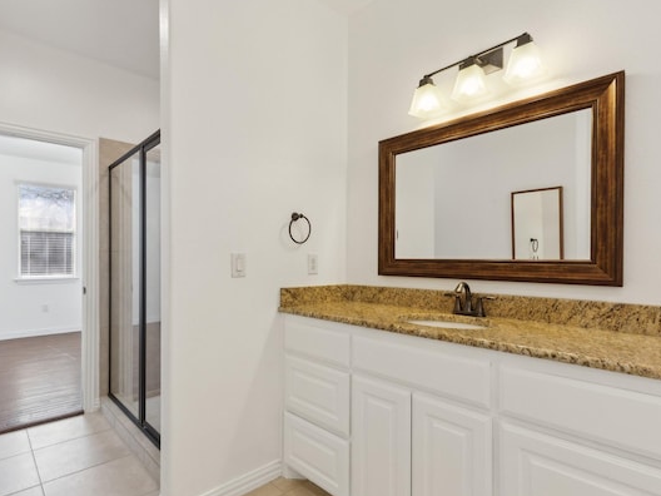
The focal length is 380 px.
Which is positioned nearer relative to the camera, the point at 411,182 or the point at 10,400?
the point at 411,182

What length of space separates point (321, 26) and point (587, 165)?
62.7 inches

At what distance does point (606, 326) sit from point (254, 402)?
5.02ft

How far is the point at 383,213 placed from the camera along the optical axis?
214 cm

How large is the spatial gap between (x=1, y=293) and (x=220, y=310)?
17.0 feet

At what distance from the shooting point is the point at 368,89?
2.24 metres

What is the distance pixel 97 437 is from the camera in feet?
7.52

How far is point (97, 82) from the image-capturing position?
2.83 m

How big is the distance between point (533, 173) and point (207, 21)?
159 centimetres

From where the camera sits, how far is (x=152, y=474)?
1.91m

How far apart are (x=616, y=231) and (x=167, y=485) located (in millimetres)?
2064

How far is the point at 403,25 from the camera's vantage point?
209 centimetres

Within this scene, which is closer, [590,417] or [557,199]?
[590,417]

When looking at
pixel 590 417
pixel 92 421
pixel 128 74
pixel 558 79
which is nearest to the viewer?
pixel 590 417

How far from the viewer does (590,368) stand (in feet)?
3.39

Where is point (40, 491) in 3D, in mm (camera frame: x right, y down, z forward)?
(-1419, 1193, 1733)

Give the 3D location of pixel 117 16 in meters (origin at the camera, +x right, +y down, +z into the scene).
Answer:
(-1.39, -1.50, 2.39)

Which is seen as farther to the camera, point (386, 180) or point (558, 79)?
point (386, 180)

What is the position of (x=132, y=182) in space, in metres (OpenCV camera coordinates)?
(-1.37, -0.45, 2.51)

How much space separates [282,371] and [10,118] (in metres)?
2.48

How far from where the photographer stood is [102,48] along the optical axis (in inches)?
106

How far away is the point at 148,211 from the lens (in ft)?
7.51

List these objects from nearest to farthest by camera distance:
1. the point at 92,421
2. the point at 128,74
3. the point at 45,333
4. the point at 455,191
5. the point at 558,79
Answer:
the point at 558,79 → the point at 455,191 → the point at 92,421 → the point at 128,74 → the point at 45,333
